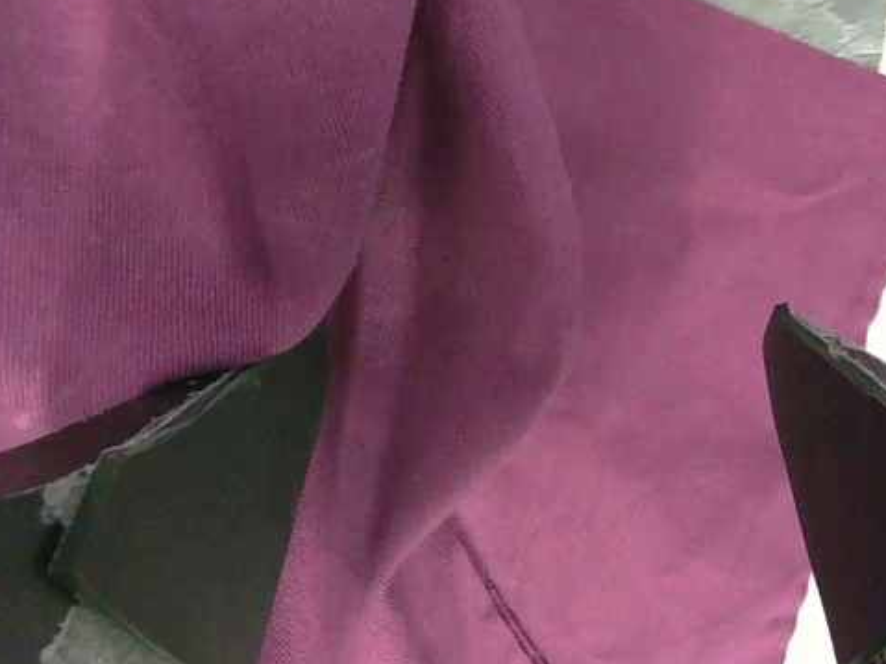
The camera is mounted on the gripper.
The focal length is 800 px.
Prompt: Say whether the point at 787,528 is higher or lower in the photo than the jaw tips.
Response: The point at 787,528 is lower in the photo.

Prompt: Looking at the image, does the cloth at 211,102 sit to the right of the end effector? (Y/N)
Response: N

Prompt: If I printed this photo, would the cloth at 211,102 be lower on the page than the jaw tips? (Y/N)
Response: N.

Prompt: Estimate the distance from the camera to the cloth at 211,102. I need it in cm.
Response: The depth at the cloth at 211,102 is 12.4 centimetres.

